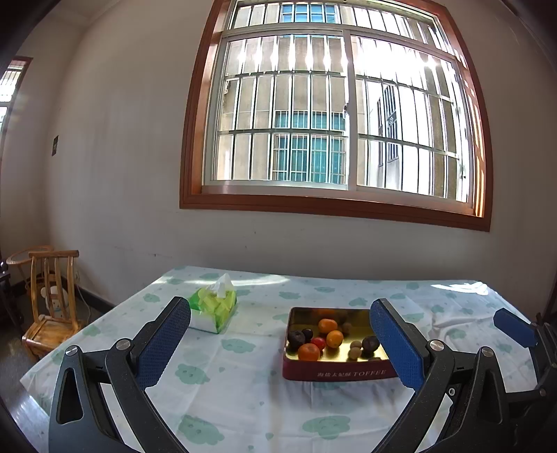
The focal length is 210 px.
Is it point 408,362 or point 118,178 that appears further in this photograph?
point 118,178

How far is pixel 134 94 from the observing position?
849 mm

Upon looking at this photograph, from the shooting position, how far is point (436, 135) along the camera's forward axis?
2.829 ft

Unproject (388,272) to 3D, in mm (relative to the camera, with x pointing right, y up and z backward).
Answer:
(463, -154, -820)

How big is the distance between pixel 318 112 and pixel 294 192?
1.573 ft

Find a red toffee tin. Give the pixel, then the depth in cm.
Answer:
(334, 373), 29.1 cm

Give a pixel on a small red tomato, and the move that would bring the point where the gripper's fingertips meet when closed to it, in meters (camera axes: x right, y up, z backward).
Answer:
(319,342), offset (0.077, -0.172, -0.247)

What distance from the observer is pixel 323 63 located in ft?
2.881

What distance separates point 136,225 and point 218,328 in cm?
89.7

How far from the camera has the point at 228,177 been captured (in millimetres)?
1077

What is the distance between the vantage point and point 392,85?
843 mm

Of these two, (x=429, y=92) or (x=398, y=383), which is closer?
(x=398, y=383)

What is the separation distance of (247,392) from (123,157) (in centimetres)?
128.0

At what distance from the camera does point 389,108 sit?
2.906 ft

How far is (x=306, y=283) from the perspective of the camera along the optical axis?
0.709 meters

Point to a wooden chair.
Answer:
(51,303)

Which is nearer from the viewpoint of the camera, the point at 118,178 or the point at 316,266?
the point at 316,266

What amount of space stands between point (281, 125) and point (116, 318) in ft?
3.499

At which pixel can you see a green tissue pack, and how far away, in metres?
(214,308), 0.433 metres

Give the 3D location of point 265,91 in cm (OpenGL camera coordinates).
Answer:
(-8.0, 78.4, -96.9)

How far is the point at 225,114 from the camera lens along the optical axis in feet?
3.317
